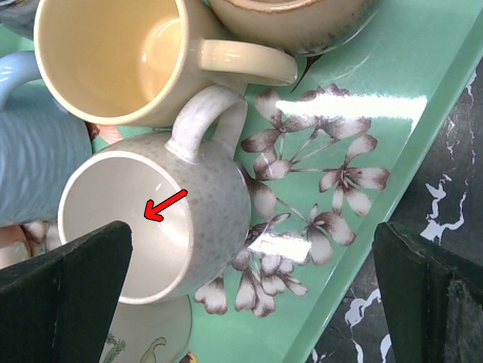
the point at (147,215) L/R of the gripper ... left
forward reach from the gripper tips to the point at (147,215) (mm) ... 78
